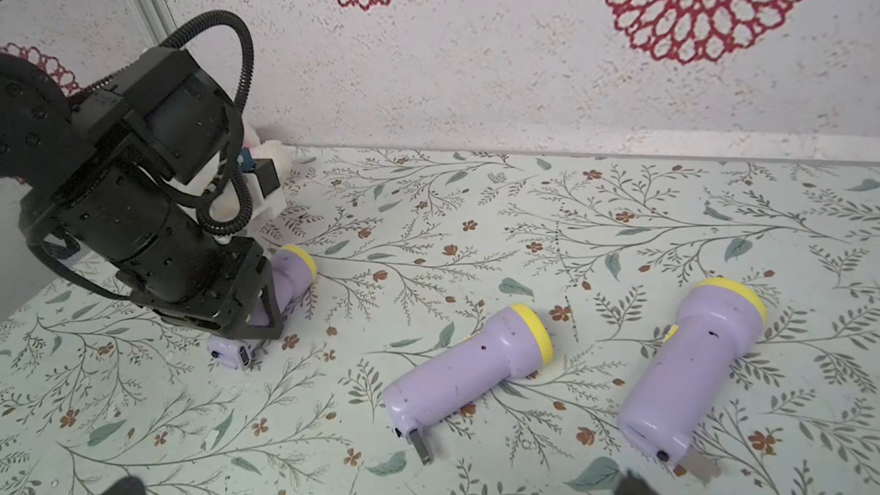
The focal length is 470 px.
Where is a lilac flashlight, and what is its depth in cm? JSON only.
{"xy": [506, 351], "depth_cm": 32.8}
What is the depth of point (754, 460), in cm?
27.1
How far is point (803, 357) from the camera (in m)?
0.310
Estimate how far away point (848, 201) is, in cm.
40.0
